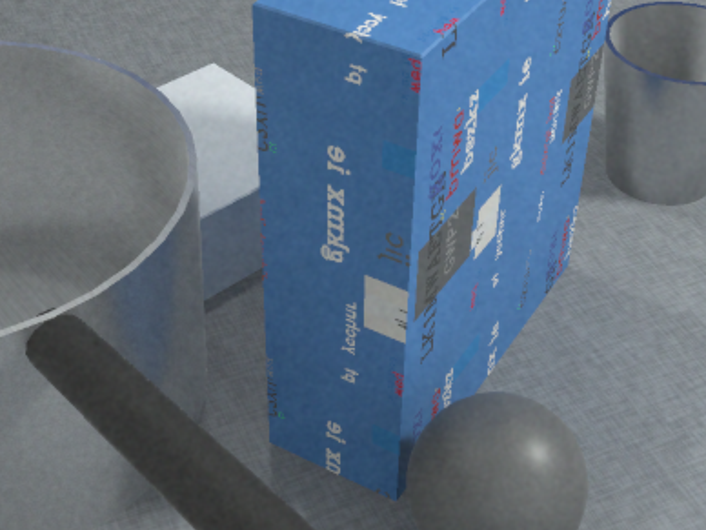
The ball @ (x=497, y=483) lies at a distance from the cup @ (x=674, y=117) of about 25.8 centimeters.
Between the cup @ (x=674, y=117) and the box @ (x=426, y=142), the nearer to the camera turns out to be the box.
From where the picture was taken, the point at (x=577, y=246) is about 63.2 centimeters away.
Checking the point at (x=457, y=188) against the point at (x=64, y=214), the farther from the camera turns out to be the point at (x=64, y=214).
